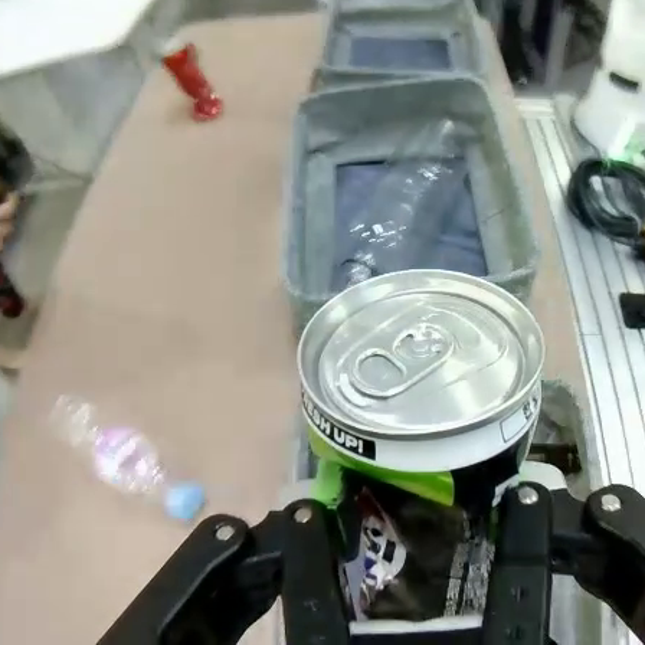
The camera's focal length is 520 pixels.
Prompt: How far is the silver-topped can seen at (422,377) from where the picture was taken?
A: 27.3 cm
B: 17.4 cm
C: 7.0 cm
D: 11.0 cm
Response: D

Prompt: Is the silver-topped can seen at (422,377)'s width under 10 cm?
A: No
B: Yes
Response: B

